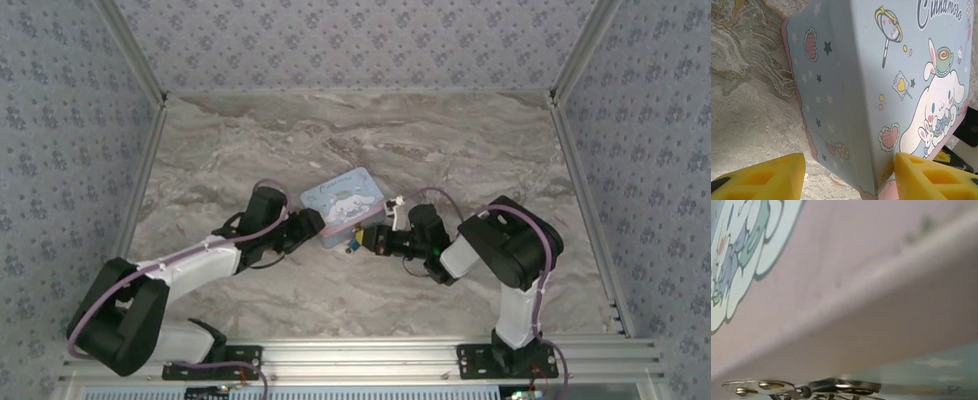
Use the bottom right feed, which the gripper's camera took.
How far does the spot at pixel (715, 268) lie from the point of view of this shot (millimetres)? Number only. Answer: 104
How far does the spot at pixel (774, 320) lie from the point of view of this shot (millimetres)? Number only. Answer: 50
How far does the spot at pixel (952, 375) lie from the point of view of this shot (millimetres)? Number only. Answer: 65
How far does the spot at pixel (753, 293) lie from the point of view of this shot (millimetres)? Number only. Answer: 63
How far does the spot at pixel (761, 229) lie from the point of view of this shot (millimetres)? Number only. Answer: 68
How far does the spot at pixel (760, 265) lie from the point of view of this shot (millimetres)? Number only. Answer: 63
